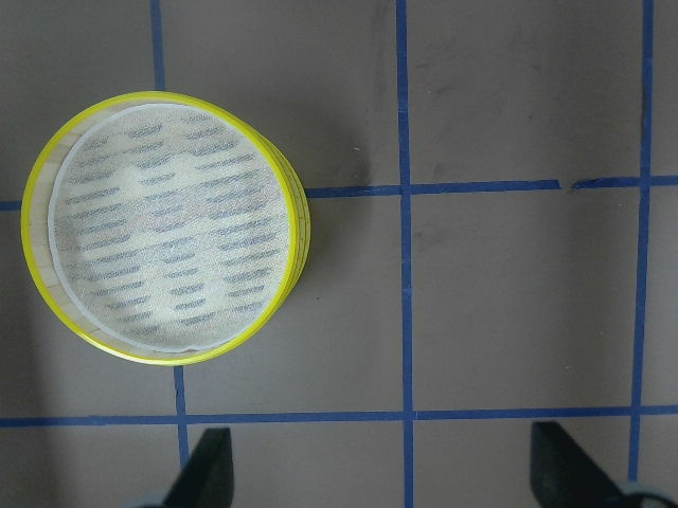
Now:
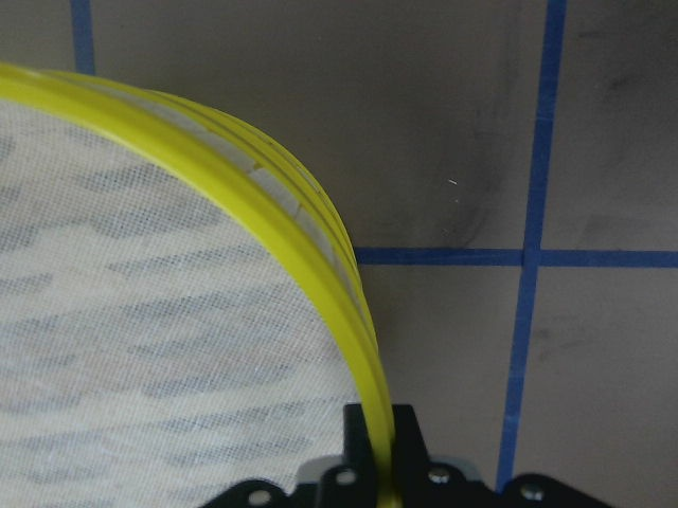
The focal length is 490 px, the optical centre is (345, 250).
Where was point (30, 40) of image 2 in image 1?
[121, 89]
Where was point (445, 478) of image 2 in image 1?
on the gripper
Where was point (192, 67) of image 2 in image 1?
[211, 98]
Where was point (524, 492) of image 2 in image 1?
on the gripper
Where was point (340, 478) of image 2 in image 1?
on the gripper
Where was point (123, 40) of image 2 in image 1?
[172, 86]
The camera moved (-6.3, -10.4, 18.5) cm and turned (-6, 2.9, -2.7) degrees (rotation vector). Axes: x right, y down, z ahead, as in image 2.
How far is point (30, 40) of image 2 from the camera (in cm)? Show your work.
In image 1: (121, 89)
Lens distortion: small
Without the rotation = (121, 89) rotated by (6, -2.9, 2.7) degrees = (89, 13)
Disparity in x = 89 - 30 = 59 px
Pixels from centre = 89 - 345 = -256 px
Depth = (focal length * move right - pixels from centre * move ahead) / disparity = (490 * (-6.3) - (-256) * 18.5) / 59 = (-3087 - (-4736)) / 59 = 1649 / 59 = 27.9 cm
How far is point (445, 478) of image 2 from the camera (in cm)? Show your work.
In image 1: it moves with the camera, so can't triangulate
Depth ~ 11.1 cm
